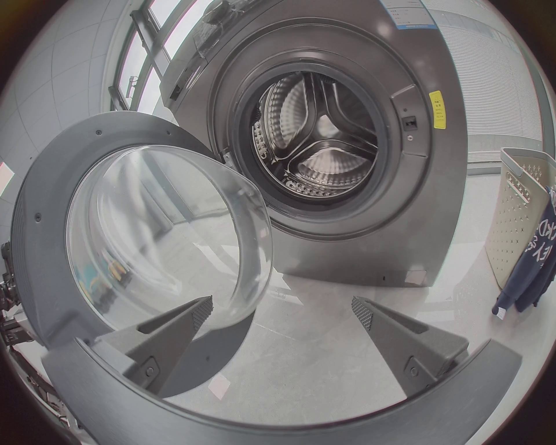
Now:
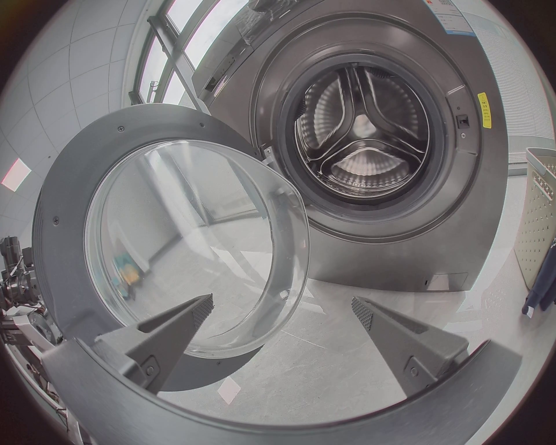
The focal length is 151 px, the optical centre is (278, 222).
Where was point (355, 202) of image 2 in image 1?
[310, 201]
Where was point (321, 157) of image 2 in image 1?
[287, 156]
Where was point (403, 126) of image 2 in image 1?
[365, 126]
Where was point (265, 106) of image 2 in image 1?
[221, 114]
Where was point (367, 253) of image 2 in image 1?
[323, 249]
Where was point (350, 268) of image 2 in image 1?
[311, 263]
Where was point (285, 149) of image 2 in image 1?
[241, 155]
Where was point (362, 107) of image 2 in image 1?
[324, 108]
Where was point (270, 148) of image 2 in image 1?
[229, 153]
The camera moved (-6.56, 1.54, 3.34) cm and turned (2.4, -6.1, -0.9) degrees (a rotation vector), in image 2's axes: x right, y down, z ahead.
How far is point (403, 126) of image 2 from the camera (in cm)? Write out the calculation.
In image 1: (365, 126)
Lens distortion: too large to triangulate
Depth ≈ 32.9 cm
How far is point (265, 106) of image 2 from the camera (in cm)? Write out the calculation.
In image 1: (221, 114)
Lens distortion: too large to triangulate
Depth ≈ 26.7 cm
